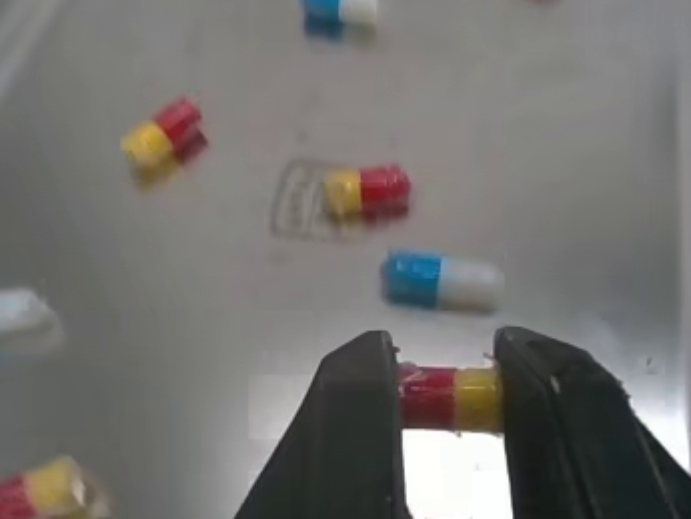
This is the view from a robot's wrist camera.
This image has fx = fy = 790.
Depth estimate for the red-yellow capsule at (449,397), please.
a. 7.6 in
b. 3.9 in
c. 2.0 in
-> b.
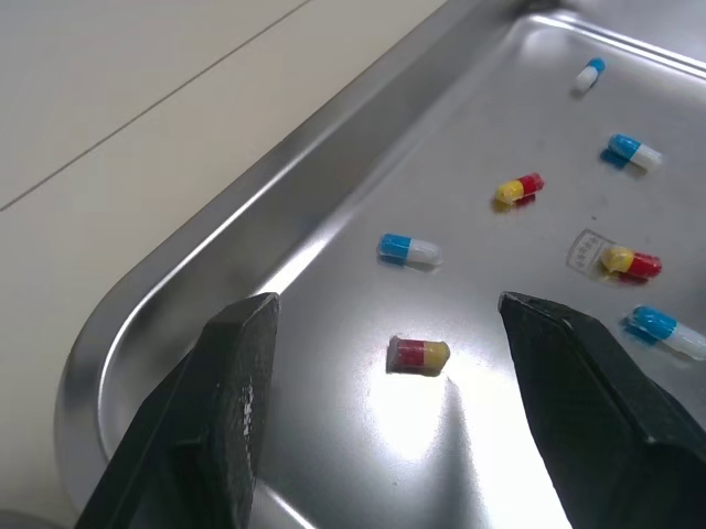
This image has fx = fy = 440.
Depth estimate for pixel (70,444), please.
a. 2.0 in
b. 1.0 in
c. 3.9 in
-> c.
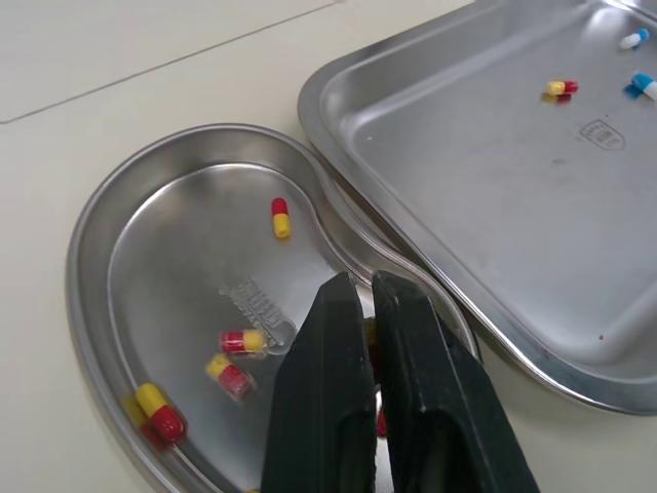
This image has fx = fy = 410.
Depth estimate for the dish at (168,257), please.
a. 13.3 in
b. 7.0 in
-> b.
